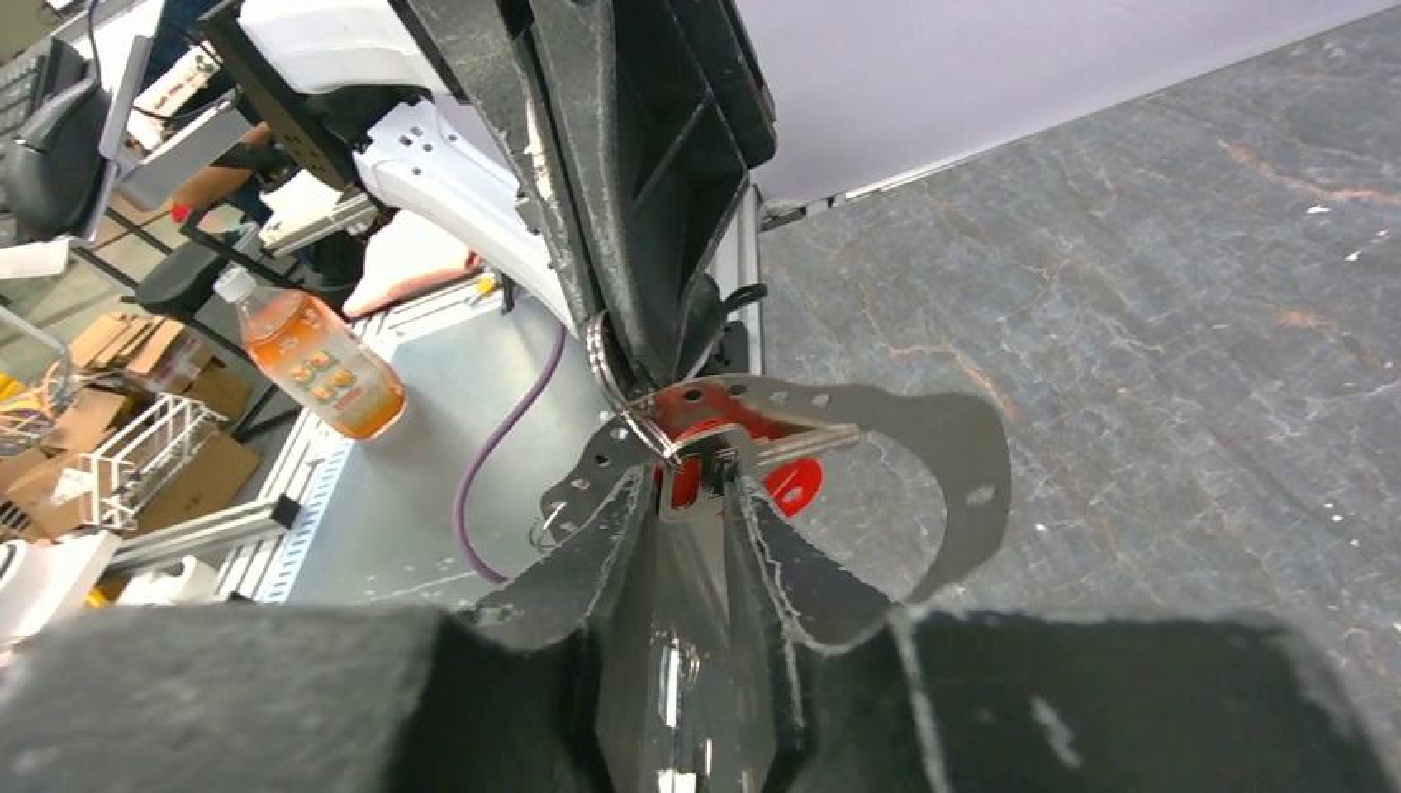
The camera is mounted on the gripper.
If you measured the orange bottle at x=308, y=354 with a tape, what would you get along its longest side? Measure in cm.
20.3 cm.

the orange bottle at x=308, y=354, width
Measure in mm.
82 mm.

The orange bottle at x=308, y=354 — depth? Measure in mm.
671 mm.

